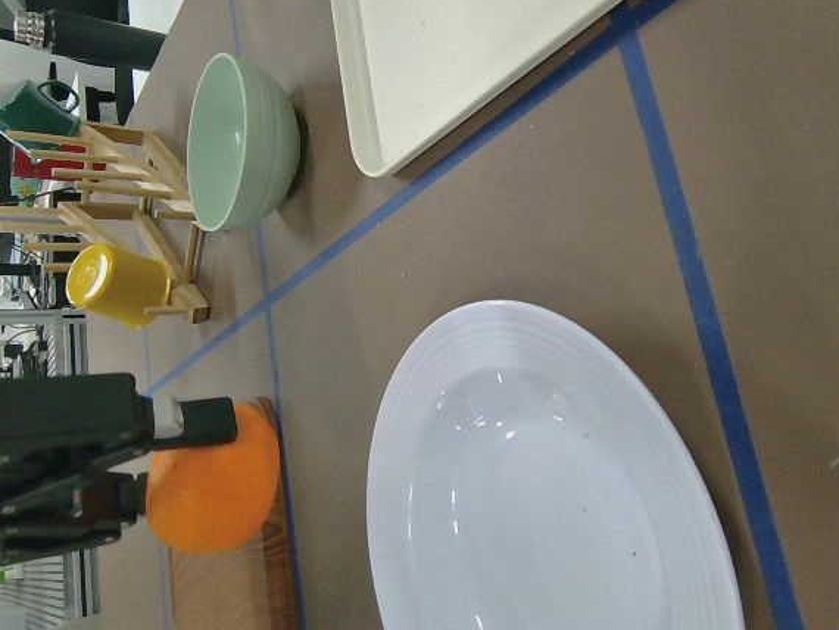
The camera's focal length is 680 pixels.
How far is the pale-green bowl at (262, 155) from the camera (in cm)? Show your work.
Actual size ≈ 11.0 cm
Edges: (243, 61), (243, 225)
Size in pixels = 225 − 61 = 164 px
Depth = focal length × actual size / size in pixels = 680 × 11.0 / 164 = 45.6 cm
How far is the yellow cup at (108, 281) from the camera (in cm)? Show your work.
Actual size ≈ 9.5 cm
Edges: (69, 268), (167, 301)
Size in pixels = √((167 − 69)² + (301 − 268)²) = 103 px
Depth = focal length × actual size / size in pixels = 680 × 9.5 / 103 = 62.7 cm
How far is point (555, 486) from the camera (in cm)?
27.4
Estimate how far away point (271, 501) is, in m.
0.473
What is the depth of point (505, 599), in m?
0.295
